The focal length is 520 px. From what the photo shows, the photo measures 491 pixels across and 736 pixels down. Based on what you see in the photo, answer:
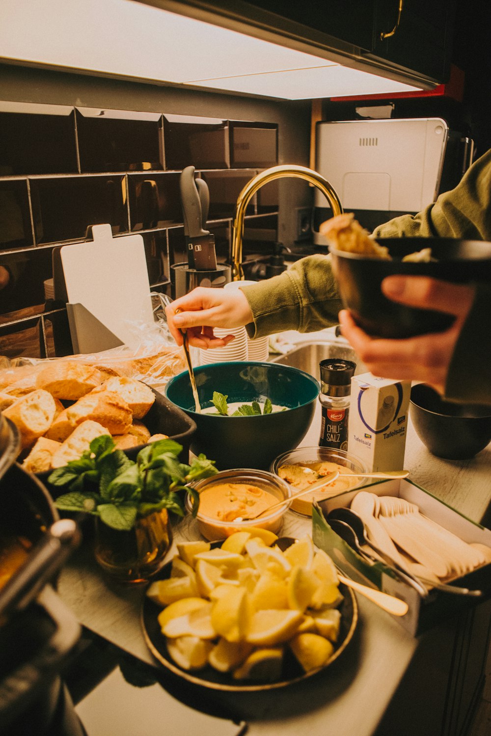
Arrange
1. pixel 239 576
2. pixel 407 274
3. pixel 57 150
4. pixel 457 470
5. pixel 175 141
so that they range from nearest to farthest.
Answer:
pixel 407 274, pixel 239 576, pixel 457 470, pixel 57 150, pixel 175 141

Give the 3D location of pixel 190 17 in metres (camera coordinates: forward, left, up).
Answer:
(0.79, 0.08, 0.53)

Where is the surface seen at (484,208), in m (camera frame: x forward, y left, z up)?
(1.17, -0.54, 0.36)

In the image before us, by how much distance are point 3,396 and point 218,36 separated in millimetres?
775

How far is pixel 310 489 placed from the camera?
34.7 inches

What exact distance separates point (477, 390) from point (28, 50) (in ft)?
3.92

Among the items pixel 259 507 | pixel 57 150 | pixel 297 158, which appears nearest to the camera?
pixel 259 507

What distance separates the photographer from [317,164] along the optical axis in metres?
2.36

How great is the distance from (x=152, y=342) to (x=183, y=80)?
787 mm

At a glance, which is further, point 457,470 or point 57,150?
point 57,150

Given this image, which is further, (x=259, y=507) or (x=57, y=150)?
(x=57, y=150)

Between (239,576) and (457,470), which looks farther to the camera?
(457,470)

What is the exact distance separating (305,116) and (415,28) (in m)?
1.00

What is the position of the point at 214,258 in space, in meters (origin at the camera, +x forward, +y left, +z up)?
(1.57, 0.09, 0.33)

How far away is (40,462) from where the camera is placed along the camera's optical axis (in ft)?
2.63

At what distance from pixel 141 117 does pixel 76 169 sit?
1.04ft

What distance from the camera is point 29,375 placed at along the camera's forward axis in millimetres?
1103

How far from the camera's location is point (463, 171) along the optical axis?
229 cm

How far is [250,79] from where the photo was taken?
60.2 inches

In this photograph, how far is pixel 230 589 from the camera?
62cm

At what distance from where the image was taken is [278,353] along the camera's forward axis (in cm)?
178

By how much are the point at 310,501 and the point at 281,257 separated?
141cm

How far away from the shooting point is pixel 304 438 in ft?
3.78
